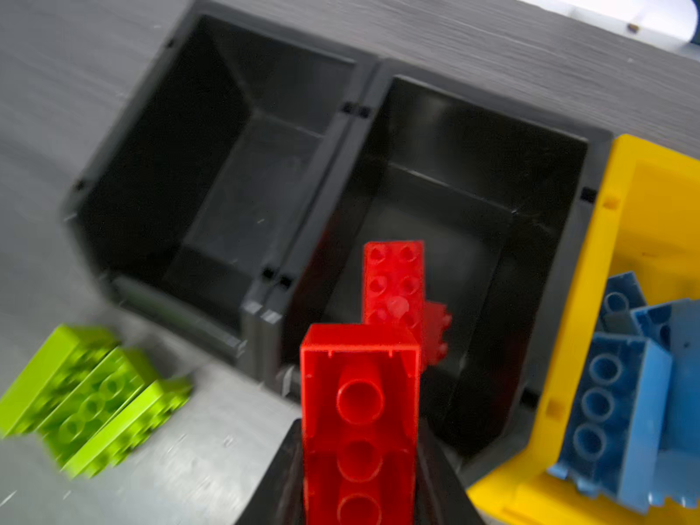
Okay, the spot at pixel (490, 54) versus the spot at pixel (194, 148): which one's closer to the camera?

The nearer one is the spot at pixel (194, 148).

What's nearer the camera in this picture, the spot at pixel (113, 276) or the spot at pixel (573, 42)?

Pretty sure it's the spot at pixel (113, 276).

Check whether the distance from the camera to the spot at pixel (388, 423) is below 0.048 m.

No.

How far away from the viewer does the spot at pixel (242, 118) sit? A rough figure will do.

Somewhere near 0.24 m.

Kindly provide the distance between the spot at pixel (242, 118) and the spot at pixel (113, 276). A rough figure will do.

approx 0.14 m

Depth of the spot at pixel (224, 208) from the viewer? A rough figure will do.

0.23 m or so.

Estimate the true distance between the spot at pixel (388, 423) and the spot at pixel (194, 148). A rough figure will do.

0.20 m

